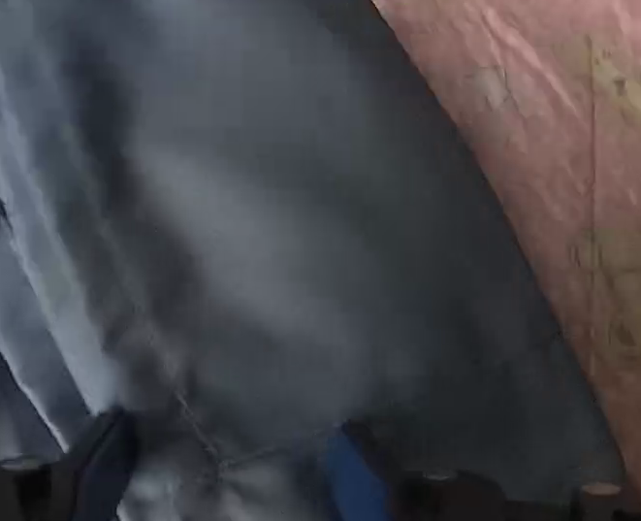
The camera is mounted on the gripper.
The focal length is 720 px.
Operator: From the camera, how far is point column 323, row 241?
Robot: I'd estimate 15.2 centimetres.
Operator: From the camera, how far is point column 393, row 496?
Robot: I'd estimate 9.5 centimetres.
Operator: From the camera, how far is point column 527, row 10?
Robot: I'd estimate 30.5 centimetres.
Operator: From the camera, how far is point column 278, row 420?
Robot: I'd estimate 13.5 centimetres.
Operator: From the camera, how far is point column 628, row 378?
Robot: I'd estimate 21.6 centimetres.
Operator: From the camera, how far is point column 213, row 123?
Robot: I'd estimate 15.3 centimetres.
